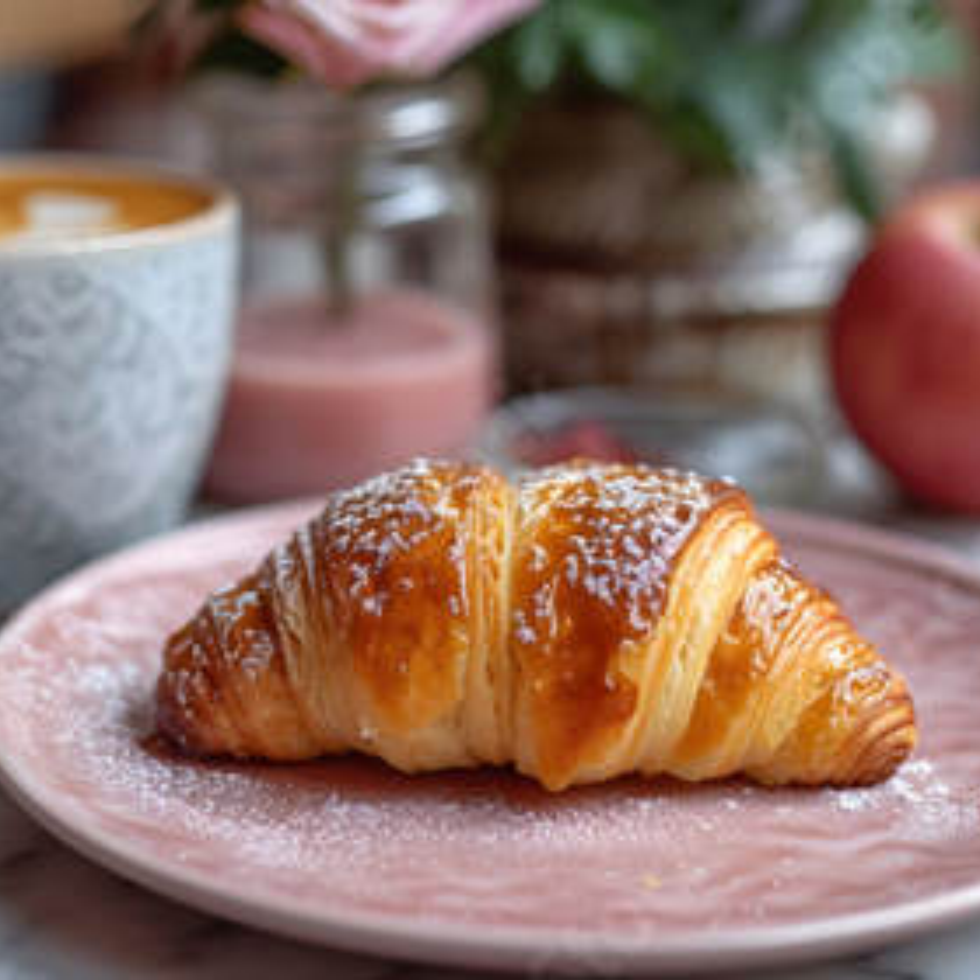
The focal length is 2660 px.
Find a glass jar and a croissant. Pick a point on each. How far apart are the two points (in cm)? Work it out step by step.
Glass jar: pixel (351, 285), depth ≈ 63.4 cm
Croissant: pixel (540, 638), depth ≈ 46.2 cm
Difference in the image plane ≈ 8.3 cm
Depth difference = 63.4 − 46.2 = 17.2 cm
Straight-line distance = √(difference in the image plane² + depth difference²) = √(8.3² + 17.2²) = 19.1 cm
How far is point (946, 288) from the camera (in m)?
0.62
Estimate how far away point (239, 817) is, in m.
0.46
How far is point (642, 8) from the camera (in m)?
0.61
